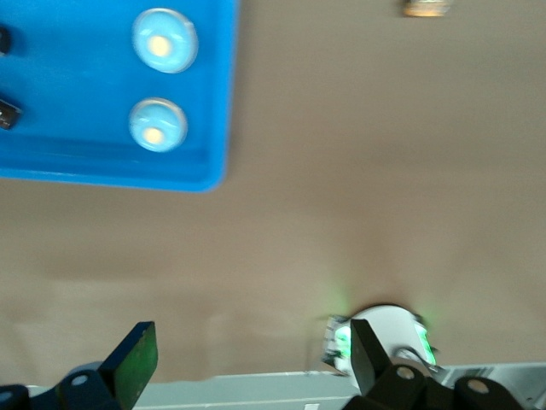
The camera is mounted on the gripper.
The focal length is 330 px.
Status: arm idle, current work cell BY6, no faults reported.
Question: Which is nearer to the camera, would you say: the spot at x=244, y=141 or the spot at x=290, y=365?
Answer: spot at x=244, y=141

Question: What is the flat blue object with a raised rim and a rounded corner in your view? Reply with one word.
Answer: Tray

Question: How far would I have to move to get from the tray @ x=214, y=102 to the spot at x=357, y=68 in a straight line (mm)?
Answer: 182

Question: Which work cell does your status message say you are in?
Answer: Work cell BY6

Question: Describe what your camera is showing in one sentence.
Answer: A blue tray holding two round, pale-blue items and some dark objects sits on a brownish surface, with black gripper fingers and a white device lit in green along the bottom.

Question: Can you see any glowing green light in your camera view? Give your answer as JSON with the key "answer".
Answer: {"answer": "yes"}

